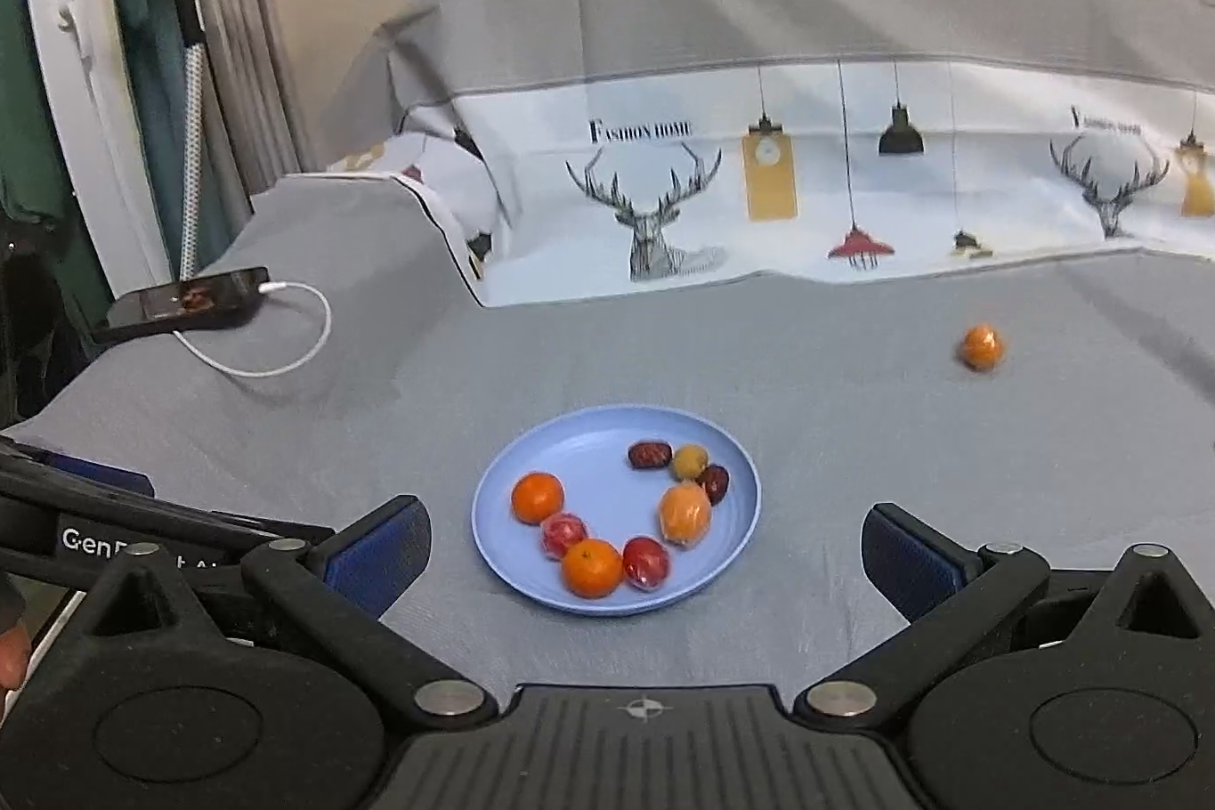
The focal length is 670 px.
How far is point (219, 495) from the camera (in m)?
0.356
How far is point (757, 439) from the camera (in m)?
0.515
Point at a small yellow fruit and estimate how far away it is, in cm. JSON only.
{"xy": [690, 457], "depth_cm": 47.7}
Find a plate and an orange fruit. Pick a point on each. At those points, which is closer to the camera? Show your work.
Plate: pixel (581, 449), depth ≈ 51.4 cm
Orange fruit: pixel (591, 569), depth ≈ 38.8 cm
Depths: 38.8 < 51.4
Answer: orange fruit
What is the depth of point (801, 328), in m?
0.642
